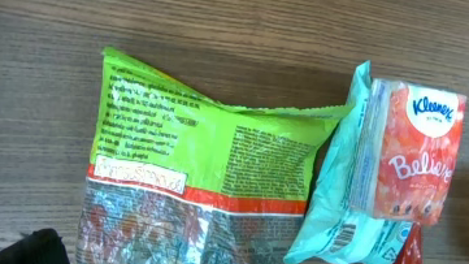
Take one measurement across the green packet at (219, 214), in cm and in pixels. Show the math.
True span ≈ 12.2 cm
Edges: (85, 191), (298, 229)
Span in the image = sqrt((298 - 85)^2 + (229 - 191)^2) = 216 px
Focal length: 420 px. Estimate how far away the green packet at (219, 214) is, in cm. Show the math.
Depth = focal length * true span / span in the image = 420 * 12.2 / 216 = 23.7 cm
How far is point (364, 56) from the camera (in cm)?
28.5
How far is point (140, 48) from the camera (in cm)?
24.6
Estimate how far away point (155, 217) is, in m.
0.231
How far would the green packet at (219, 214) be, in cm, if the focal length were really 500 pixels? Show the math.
Depth = focal length * true span / span in the image = 500 * 12.2 / 216 = 28.2 cm
